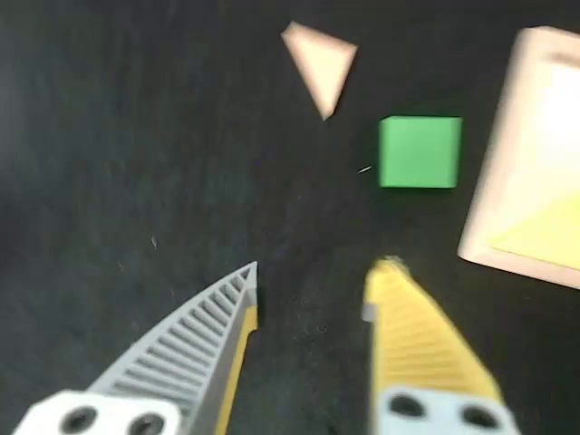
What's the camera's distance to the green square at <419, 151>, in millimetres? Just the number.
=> 212
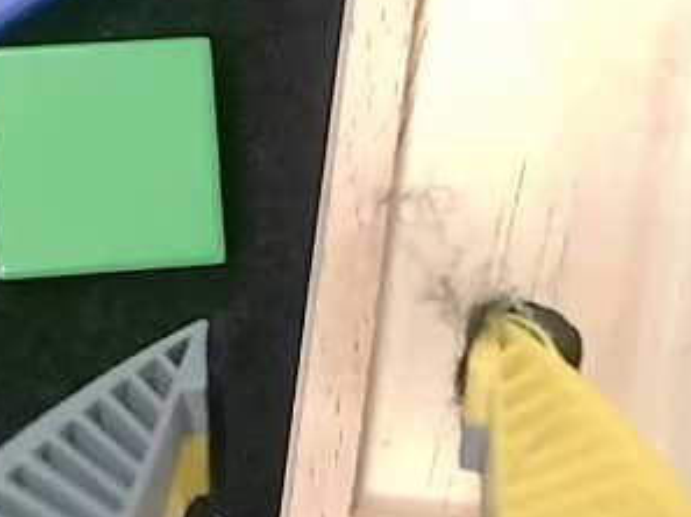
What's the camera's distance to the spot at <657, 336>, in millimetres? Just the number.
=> 177
